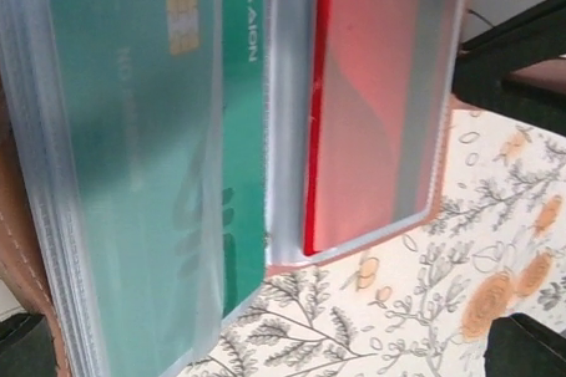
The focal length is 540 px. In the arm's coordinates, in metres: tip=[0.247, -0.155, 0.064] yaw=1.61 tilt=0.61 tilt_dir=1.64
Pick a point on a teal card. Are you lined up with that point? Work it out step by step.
Teal card: at (130, 18)
Where the gripper would land if it went straight down: (194, 261)
Offset right in the picture: about -0.009 m
Offset up in the picture: about 0.054 m
Picture right, in the arm's axes = (cos(yaw), sin(yaw)) = (cos(1.61), sin(1.61)) = (-0.039, 0.999)
Picture up, in the arm's axes = (-sin(yaw), cos(yaw)) = (-0.999, -0.039)
Move = offset right * picture right + offset up * picture up = -0.009 * (-0.039, 0.999) + 0.054 * (-0.999, -0.039) = (-0.054, -0.011) m
Target = tip + move = (0.247, -0.155) + (-0.054, -0.011) = (0.193, -0.166) m
Distance to move = sqrt((-0.054)^2 + (-0.011)^2) = 0.055 m
Lined up (within 0.02 m)? 0.055 >= 0.02, so no
